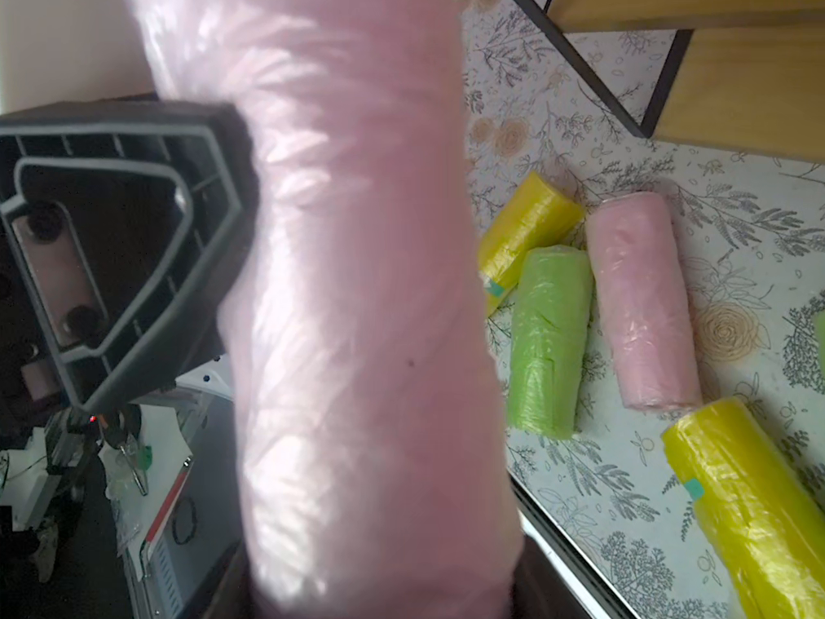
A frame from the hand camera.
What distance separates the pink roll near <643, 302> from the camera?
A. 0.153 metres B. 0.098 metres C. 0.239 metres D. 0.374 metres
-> D
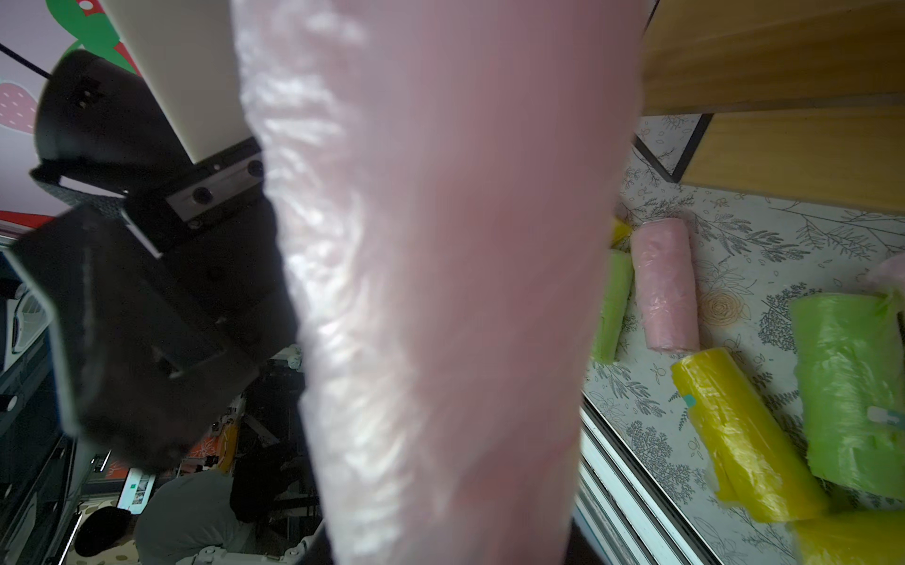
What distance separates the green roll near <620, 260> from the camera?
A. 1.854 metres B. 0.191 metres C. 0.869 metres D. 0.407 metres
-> D
